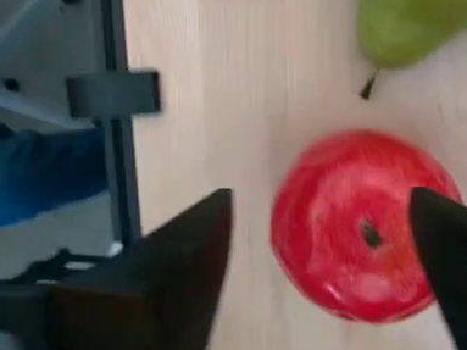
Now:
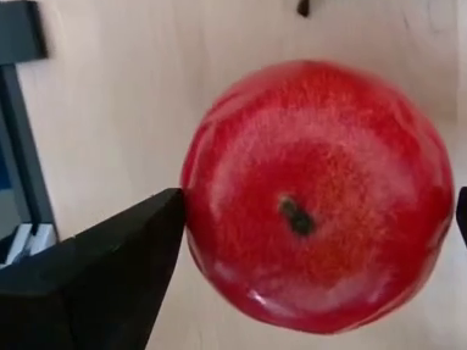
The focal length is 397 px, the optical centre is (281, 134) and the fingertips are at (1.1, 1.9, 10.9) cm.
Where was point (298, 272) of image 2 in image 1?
[367, 272]
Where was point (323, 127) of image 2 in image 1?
[392, 178]
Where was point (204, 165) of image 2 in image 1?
[306, 193]
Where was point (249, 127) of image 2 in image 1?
[342, 172]
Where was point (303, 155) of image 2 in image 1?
[378, 195]
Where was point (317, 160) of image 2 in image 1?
[387, 199]
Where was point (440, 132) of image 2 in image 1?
[461, 189]
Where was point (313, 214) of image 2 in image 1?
[381, 235]
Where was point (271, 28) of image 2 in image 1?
[338, 104]
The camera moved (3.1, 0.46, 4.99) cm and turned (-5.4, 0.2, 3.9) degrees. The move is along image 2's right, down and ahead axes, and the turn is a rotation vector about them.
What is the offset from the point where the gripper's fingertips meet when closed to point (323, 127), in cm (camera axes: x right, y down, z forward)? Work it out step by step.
Match in image 1: (392, 178)
Lens distortion: small
With the camera's turn undone = (392, 178) rotated by (5.4, -0.2, -3.9) degrees = (391, 133)
Parallax in x = 391 - 323 = 68 px
Pixels from centre = 391 - 281 = 110 px
Depth = (focal length * move right - pixels from centre * move ahead) / parallax = (397 * 3.1 - 110 * 4.99) / 68 = (1230.7 - 548.9) / 68 = 681.8 / 68 = 10.0 cm
Right of the camera = (x - centre x) * depth / focal length = (323 - 281) * 10.0 / 397 = 1.1 cm
Down from the camera = (y - centre y) * depth / focal length = (127 - 134) * 10.0 / 397 = -0.2 cm
From the fingertips = (right, down, depth) - fingertips = (1.1, -0.2, 10.0) - (1.1, 1.9, 10.9) = (0.0, -2.1, -0.9) cm
Between the fingers? no
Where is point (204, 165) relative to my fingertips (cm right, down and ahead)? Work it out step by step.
Match in image 1: (306, 193)
Lens distortion: small
With the camera's turn undone = (306, 193) rotated by (5.4, -0.2, -3.9) degrees = (307, 153)
Parallax in x = 307 - 204 = 103 px
Pixels from centre = 307 - 281 = 26 px
Depth = (focal length * move right - pixels from centre * move ahead) / parallax = (397 * 3.1 - 26 * 4.99) / 103 = (1230.7 - 129.74) / 103 = 1100.96 / 103 = 10.7 cm
Right of the camera = (x - centre x) * depth / focal length = (204 - 281) * 10.7 / 397 = -2.1 cm
Down from the camera = (y - centre y) * depth / focal length = (165 - 134) * 10.7 / 397 = 0.8 cm
From the fingertips = (right, down, depth) - fingertips = (-2.1, 0.8, 10.7) - (1.1, 1.9, 10.9) = (-3.2, -1.1, -0.2) cm
Between the fingers? maybe
